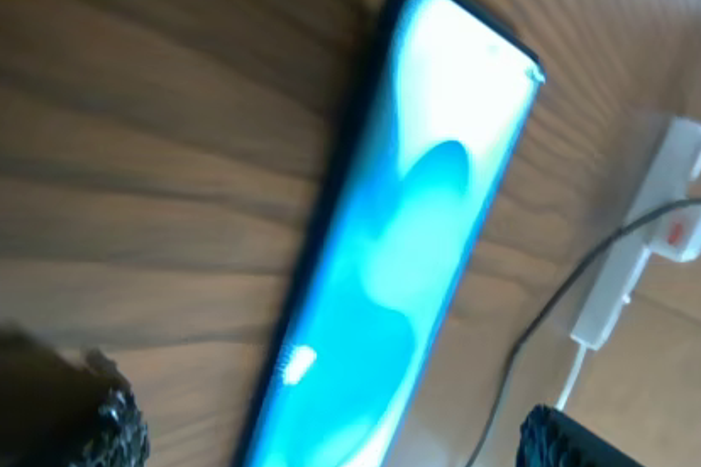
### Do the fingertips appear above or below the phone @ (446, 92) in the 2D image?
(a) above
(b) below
b

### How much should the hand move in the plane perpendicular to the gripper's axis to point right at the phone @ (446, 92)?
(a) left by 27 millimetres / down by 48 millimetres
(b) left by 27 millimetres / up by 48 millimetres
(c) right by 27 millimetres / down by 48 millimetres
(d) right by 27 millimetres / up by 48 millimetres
d

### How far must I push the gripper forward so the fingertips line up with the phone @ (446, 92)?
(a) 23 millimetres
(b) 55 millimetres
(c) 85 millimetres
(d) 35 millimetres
b

